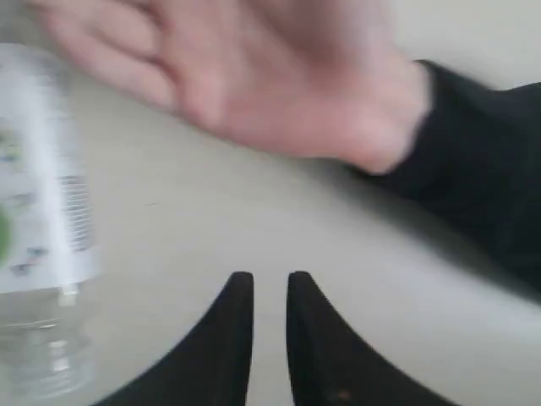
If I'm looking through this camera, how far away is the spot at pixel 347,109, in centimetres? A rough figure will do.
17
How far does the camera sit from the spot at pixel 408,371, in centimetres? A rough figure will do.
31
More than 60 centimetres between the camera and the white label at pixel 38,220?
No
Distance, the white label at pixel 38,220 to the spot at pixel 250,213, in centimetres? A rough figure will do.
13
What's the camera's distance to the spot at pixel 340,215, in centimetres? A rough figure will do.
30
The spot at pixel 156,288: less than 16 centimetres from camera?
No
